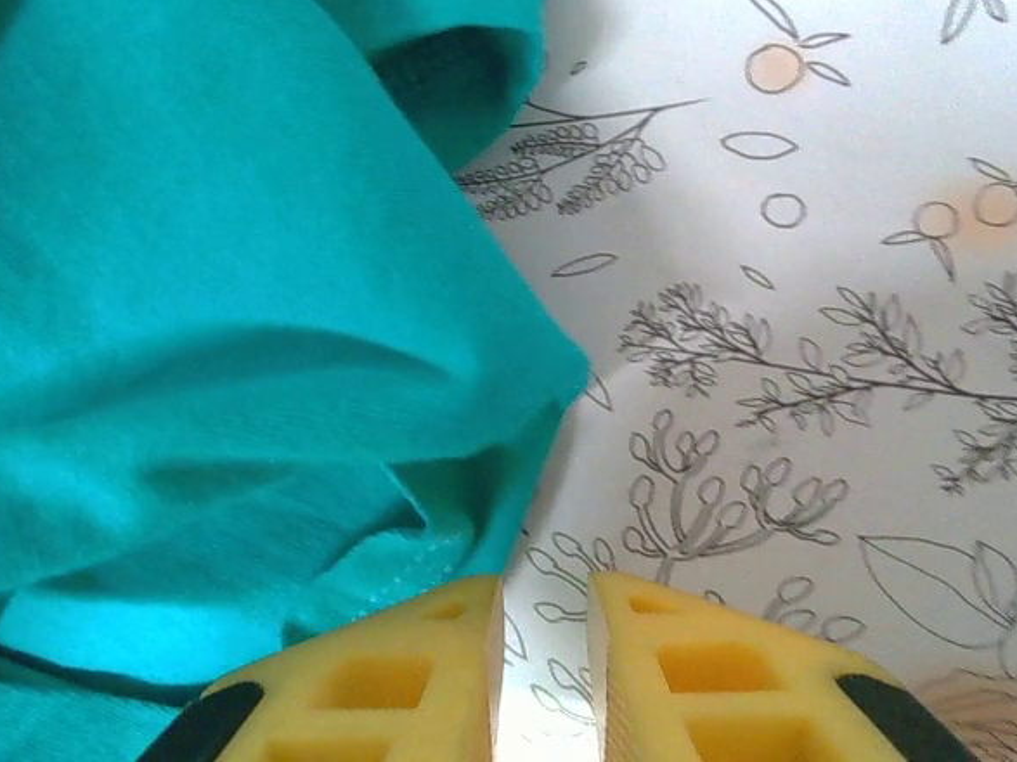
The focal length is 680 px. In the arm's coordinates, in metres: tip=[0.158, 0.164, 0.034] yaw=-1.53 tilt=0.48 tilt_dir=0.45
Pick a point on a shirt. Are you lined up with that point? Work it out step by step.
Shirt: at (186, 277)
Where the gripper would land: (571, 551)
Gap right in the picture ≈ -0.037 m
Gap up in the picture ≈ 0.045 m
Picture right, in the arm's axes = (cos(yaw), sin(yaw)) = (cos(-1.53), sin(-1.53)) = (0.041, -0.999)
Picture up, in the arm's axes = (-sin(yaw), cos(yaw)) = (0.999, 0.041)
Move = gap right × picture right + gap up × picture up = -0.037 × (0.041, -0.999) + 0.045 × (0.999, 0.041) = (0.043, 0.039) m
Goal = tip + move = (0.158, 0.164) + (0.043, 0.039) = (0.201, 0.203) m
Distance to move = √(0.043² + 0.039²) = 0.058 m
Lined up (within 0.02 m)? 0.058 ≥ 0.02, so no
